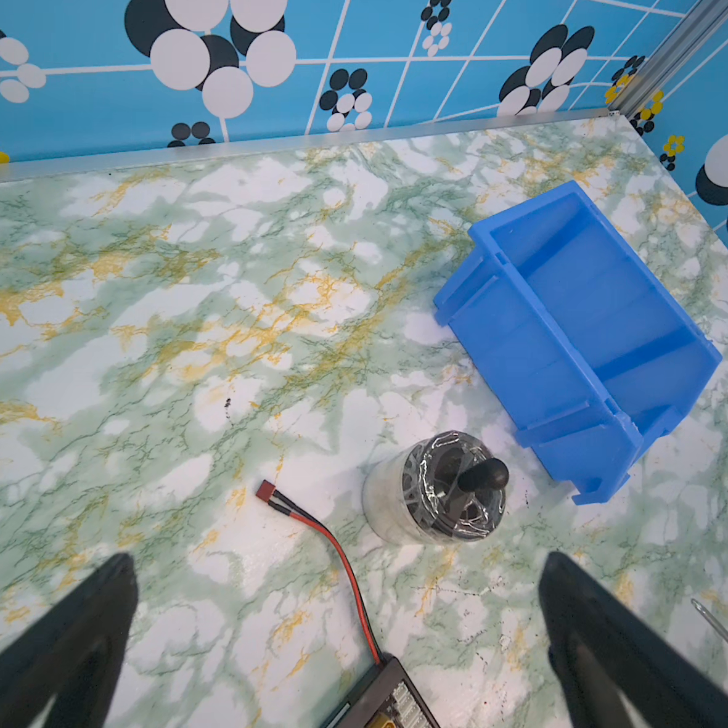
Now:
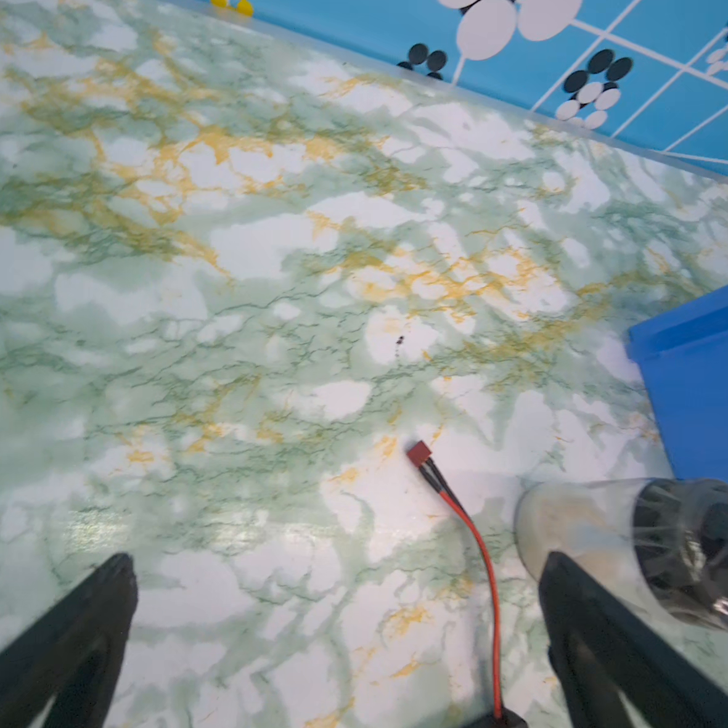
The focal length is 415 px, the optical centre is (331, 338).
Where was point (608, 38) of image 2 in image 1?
[334, 62]
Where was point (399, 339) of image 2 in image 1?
[227, 402]
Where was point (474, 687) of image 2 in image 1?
[359, 649]
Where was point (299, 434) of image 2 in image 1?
[157, 526]
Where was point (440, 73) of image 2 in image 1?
[210, 138]
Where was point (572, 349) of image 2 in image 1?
[383, 338]
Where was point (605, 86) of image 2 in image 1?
[354, 94]
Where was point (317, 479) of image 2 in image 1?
[183, 554]
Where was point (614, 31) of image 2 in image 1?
[335, 55]
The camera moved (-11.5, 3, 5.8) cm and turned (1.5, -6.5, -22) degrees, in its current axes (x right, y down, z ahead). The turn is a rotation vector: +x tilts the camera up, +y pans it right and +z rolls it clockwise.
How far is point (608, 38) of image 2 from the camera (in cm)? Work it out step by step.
Same point in image 1: (334, 62)
Lens distortion: small, but non-square pixels can throw off triangulation
Depth ≈ 41.4 cm
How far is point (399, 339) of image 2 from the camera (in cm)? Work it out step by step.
Same point in image 1: (227, 402)
Lens distortion: small
Without the rotation = (227, 402) rotated by (-1.5, 6.5, 22) degrees = (257, 377)
Disparity in x = 257 - 399 = -142 px
Pixels from centre = 257 - 331 = -74 px
Depth = (focal length * move right - pixels from centre * move ahead) / disparity = (415 * (-11.5) - (-74) * 5.8) / (-142) = (-4772.5 - (-429.2)) / (-142) = -4343.3 / (-142) = 30.6 cm
